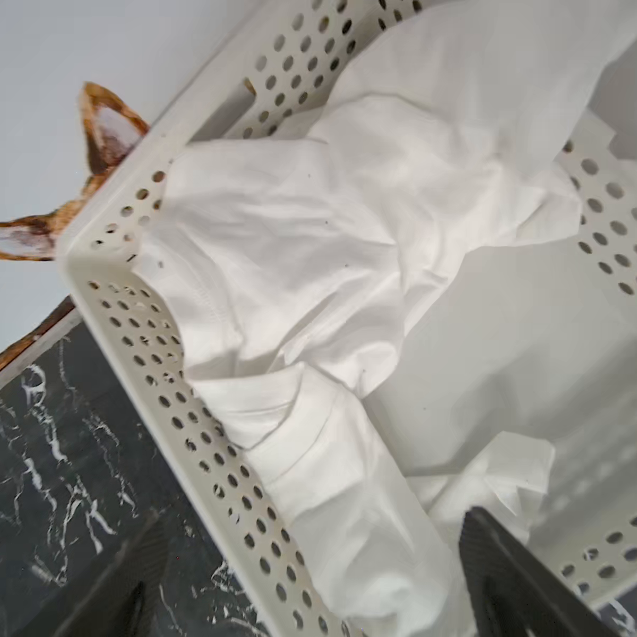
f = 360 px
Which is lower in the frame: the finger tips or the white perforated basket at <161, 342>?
the finger tips
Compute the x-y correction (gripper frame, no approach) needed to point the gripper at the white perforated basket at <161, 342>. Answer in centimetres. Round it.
left: 11 cm; down: 3 cm
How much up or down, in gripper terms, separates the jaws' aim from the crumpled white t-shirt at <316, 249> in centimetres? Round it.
up: 3 cm
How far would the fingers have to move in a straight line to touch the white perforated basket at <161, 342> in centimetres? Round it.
roughly 19 cm
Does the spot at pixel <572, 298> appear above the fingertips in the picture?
yes
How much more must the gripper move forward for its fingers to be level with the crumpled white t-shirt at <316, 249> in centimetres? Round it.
roughly 15 cm
